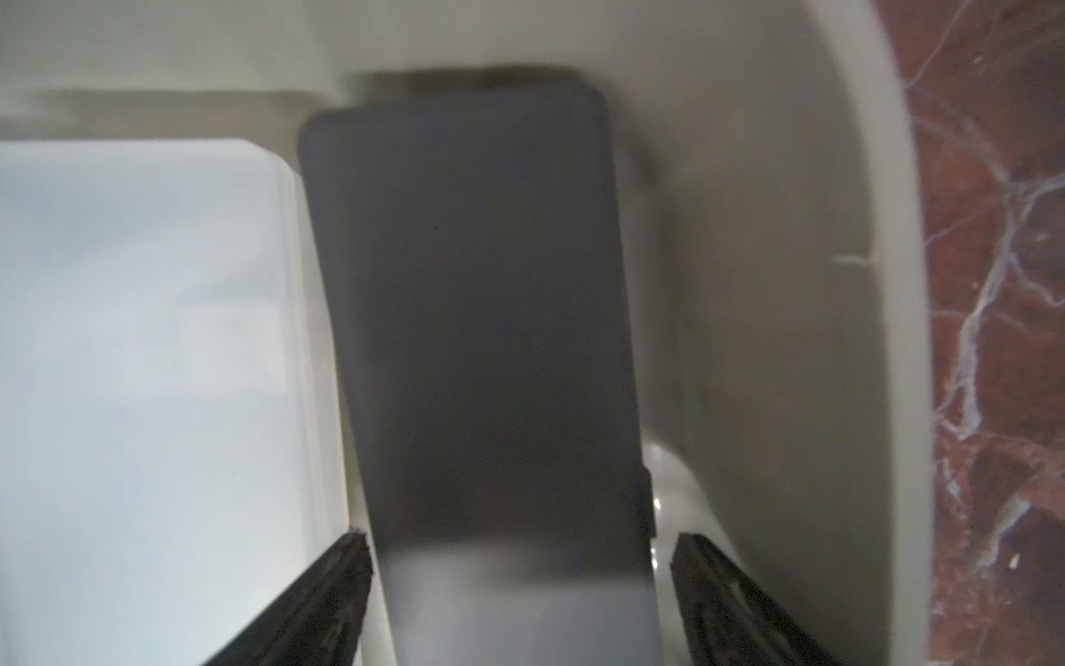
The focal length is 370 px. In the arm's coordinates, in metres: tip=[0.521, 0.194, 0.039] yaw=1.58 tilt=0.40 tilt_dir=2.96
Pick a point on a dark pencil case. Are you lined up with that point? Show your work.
Dark pencil case: at (479, 323)
Where the gripper would land: (524, 547)
Gap right in the picture ≈ -0.012 m
Gap up in the picture ≈ 0.053 m
Picture right, in the arm's axes = (cos(yaw), sin(yaw)) = (cos(1.58), sin(1.58)) = (-0.009, 1.000)
Picture up, in the arm's axes = (-sin(yaw), cos(yaw)) = (-1.000, -0.009)
Move = gap right · picture right + gap up · picture up = -0.012 · (-0.009, 1.000) + 0.053 · (-1.000, -0.009) = (-0.053, -0.012) m
New position = tip + move = (0.521, 0.194) + (-0.053, -0.012) = (0.468, 0.182) m
Length of the move = √((-0.053)² + (-0.012)²) = 0.054 m
Lined up (within 0.02 m)? 0.054 ≥ 0.02, so no
